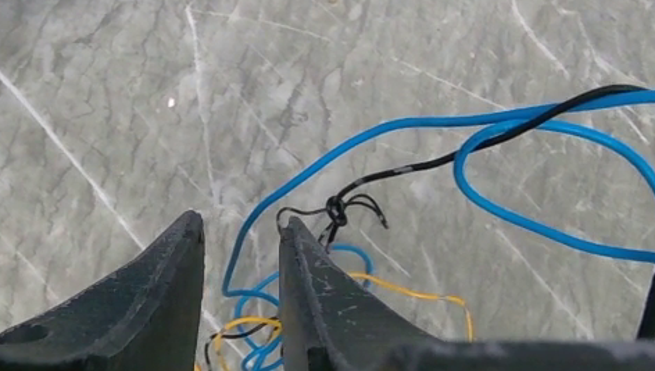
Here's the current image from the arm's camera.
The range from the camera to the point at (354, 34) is 0.292m.
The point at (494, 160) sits 0.303m from the camera.
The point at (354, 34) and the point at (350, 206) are 0.084m apart.
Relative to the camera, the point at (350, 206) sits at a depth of 0.278m.
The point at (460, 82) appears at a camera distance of 0.304m.
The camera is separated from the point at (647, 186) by 0.326m.
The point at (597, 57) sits 0.331m from the camera.
